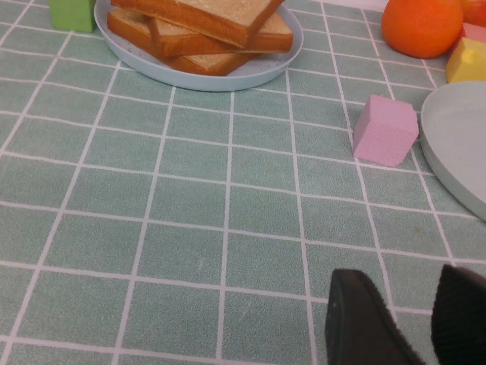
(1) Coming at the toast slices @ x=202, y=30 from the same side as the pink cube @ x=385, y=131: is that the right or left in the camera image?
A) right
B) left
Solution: A
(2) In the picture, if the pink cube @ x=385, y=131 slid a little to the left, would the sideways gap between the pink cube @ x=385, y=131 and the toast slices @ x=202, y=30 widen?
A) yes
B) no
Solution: B
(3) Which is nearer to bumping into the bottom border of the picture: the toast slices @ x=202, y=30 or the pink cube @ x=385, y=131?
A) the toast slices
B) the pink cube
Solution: B
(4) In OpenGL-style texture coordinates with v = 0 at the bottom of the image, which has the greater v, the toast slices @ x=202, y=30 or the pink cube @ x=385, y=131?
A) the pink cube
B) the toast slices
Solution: B
